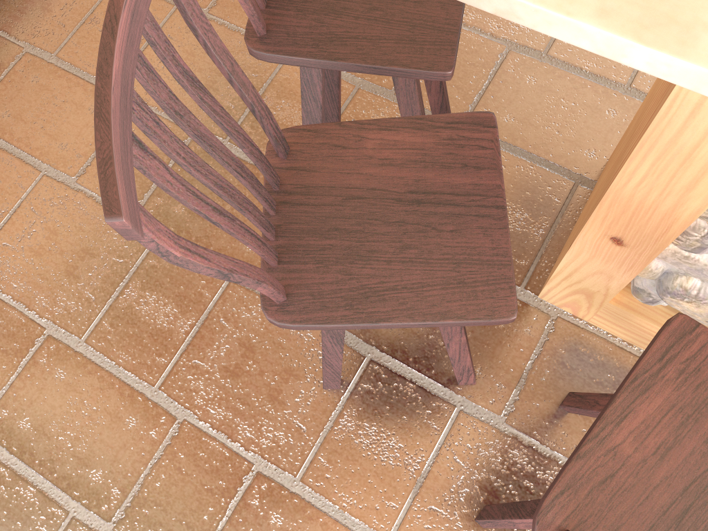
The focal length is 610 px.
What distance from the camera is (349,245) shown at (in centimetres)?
105

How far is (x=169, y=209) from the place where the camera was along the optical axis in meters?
2.08

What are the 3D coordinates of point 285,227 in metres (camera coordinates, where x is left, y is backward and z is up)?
(0.12, -1.07, 0.07)

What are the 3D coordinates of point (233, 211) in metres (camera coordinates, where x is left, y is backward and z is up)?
(0.40, -2.05, 0.18)

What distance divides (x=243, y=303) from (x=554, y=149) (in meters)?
1.13

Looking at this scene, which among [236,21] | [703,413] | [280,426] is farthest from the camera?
[236,21]

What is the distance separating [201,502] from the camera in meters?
1.75

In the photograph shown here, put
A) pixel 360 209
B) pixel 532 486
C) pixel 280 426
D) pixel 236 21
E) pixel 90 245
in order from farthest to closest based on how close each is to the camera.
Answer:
pixel 236 21 > pixel 90 245 > pixel 280 426 > pixel 532 486 > pixel 360 209

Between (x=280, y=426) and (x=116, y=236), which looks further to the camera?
(x=116, y=236)

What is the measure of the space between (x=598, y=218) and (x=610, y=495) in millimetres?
613

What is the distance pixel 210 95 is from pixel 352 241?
13.2 inches

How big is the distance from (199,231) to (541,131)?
119cm

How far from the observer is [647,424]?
908 millimetres

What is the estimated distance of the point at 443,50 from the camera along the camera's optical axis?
1165mm

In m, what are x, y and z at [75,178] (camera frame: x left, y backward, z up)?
(0.98, -2.15, 0.31)

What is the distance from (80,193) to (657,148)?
72.2 inches

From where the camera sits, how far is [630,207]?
1.19 meters

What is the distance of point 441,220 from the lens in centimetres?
105

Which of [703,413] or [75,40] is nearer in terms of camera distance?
[703,413]

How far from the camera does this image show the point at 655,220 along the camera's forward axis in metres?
1.19

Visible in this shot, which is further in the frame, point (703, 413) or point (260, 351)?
point (260, 351)

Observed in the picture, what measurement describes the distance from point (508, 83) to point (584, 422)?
3.77 feet

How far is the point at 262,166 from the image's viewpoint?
1.02m
